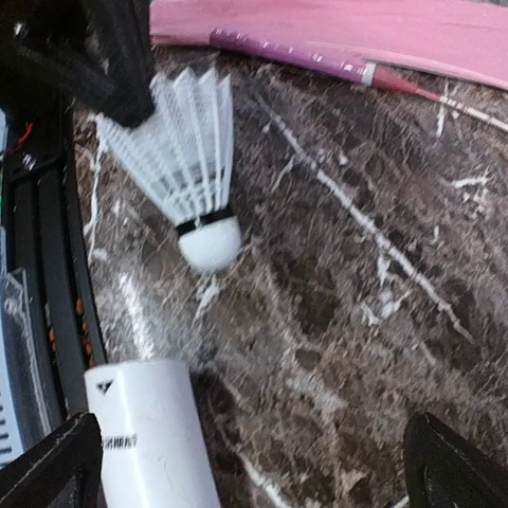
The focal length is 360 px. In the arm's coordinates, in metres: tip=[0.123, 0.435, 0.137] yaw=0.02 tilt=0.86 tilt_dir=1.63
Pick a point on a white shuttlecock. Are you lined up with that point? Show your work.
White shuttlecock: at (178, 156)
Spot straight below the gripper: (264, 420)
Offset right in the image: about -0.028 m
Offset up in the image: about 0.100 m
Image right, in the arm's axes = (cos(yaw), sin(yaw)) = (cos(0.02), sin(0.02)) = (1.000, 0.020)
Image up, in the arm's axes = (-sin(yaw), cos(yaw)) = (-0.020, 1.000)
Move = offset right * image right + offset up * image up = -0.028 * (1.000, 0.020) + 0.100 * (-0.020, 1.000) = (-0.030, 0.099) m
Goal = tip + move = (0.123, 0.435) + (-0.030, 0.099) = (0.093, 0.534) m
Length of the move = sqrt((-0.030)^2 + 0.099^2) = 0.103 m
Lined up (within 0.02 m)? 0.103 >= 0.02, so no
